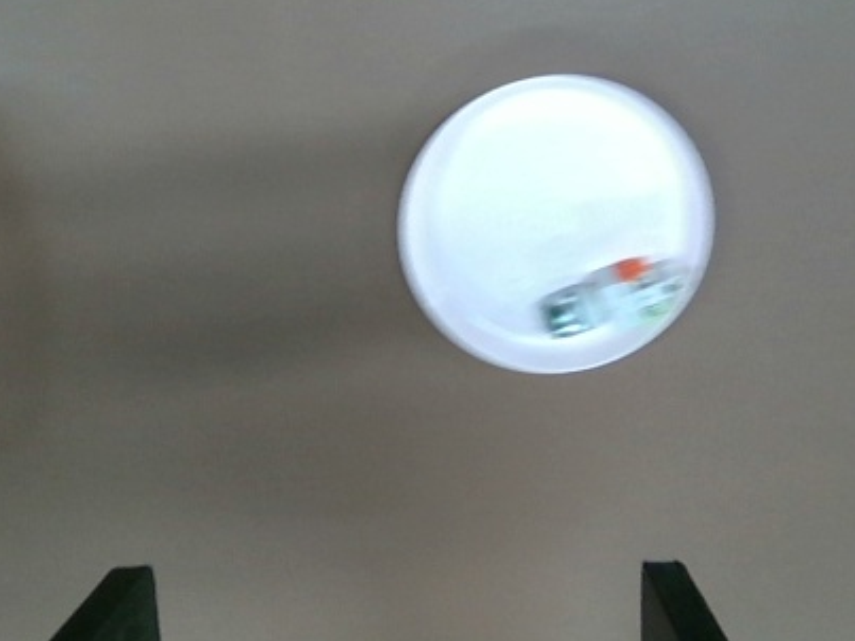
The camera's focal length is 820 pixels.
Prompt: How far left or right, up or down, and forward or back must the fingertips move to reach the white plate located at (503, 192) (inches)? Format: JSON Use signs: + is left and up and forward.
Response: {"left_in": -1.7, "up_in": 2.9, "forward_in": 13.9}

